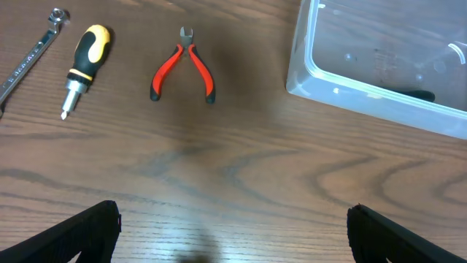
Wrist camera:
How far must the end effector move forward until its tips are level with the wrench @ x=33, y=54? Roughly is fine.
~23 centimeters.
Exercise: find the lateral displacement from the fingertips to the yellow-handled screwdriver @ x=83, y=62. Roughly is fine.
Left by 18 centimeters.
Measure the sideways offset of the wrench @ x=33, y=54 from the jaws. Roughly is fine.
Left by 25 centimeters.
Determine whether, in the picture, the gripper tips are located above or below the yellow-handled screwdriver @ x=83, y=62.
Below.
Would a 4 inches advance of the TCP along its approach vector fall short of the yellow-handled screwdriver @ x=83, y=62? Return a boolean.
True
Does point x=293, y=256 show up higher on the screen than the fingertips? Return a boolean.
False.
